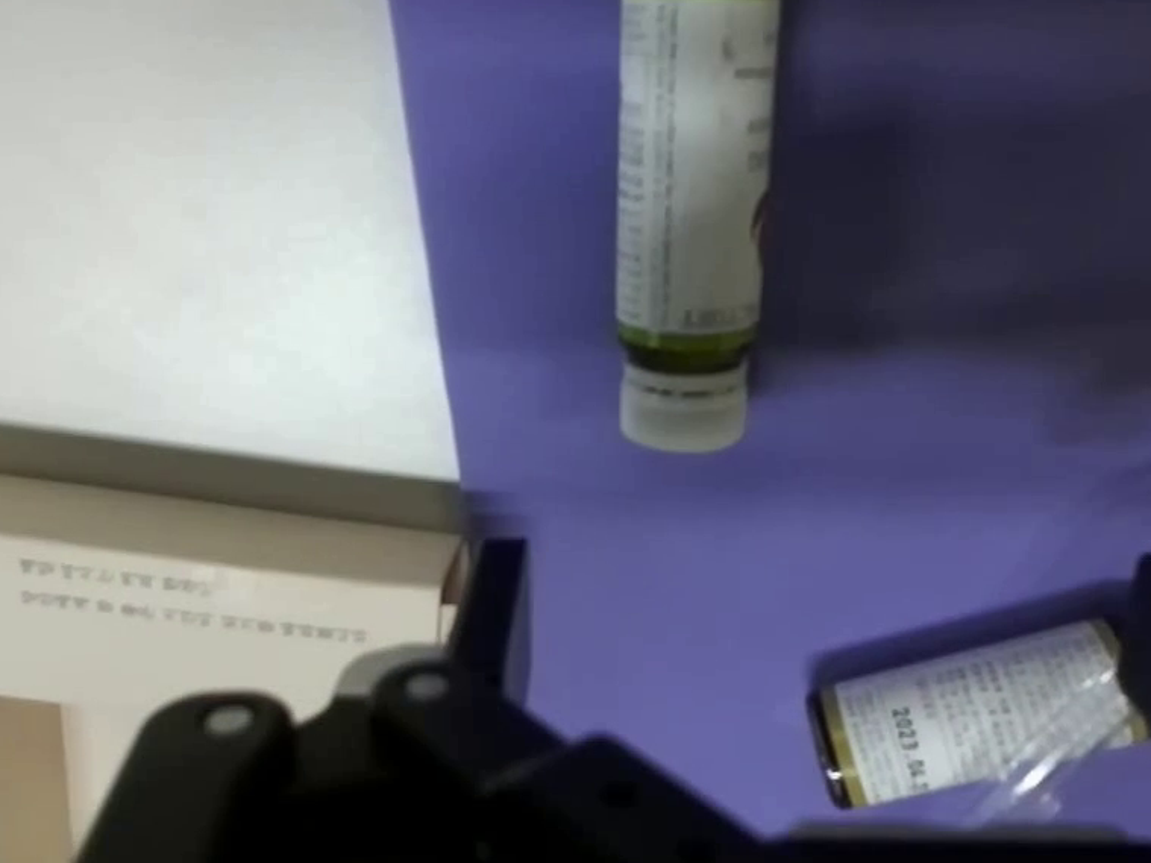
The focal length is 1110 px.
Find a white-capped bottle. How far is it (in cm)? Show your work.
Location: (693, 182)
Endpoints: (616, 196), (762, 203)
Size in pixels = √((762 − 616)² + (203 − 196)²) = 146 px
Actual size ≈ 2.3 cm
Distance from the camera = focal length × actual size ÷ size in pixels = 1110 × 2.3 ÷ 146 = 17.5 cm
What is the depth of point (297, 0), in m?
0.185
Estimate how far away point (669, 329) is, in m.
0.179
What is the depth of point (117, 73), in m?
0.190
